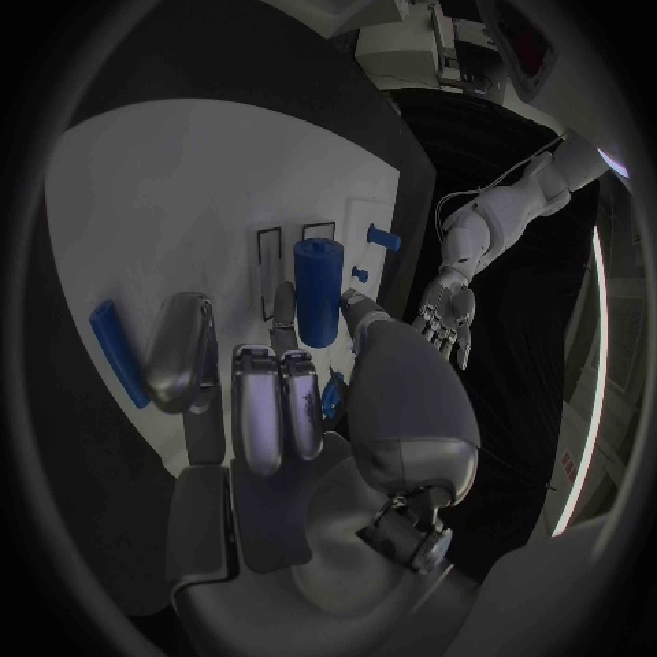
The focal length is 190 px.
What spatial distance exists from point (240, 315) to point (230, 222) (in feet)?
0.184

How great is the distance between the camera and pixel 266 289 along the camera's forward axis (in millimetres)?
131

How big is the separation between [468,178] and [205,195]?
1.375 m

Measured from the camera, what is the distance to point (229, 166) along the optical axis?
0.086 m

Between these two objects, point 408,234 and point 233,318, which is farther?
point 408,234

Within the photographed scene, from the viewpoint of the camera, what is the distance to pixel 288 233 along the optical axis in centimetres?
12.5

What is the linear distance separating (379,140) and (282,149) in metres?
0.164

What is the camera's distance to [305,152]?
0.122m

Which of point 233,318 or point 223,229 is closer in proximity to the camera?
point 223,229

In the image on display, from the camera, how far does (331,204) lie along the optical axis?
165mm

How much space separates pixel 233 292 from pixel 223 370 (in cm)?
5.3

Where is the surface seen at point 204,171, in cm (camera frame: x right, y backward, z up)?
(-6.7, -7.6, 7.1)

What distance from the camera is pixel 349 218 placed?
0.621 feet

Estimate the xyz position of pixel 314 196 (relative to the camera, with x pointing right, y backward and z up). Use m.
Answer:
(-0.009, -0.145, 0.092)

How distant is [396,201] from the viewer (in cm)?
28.9

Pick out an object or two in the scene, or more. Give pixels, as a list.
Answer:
- blue bar (118,352)
- black wire bracket (278,248)
- blue cylinder (318,288)

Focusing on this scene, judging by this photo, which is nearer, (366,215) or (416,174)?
(366,215)

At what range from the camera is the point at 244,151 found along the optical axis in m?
0.088
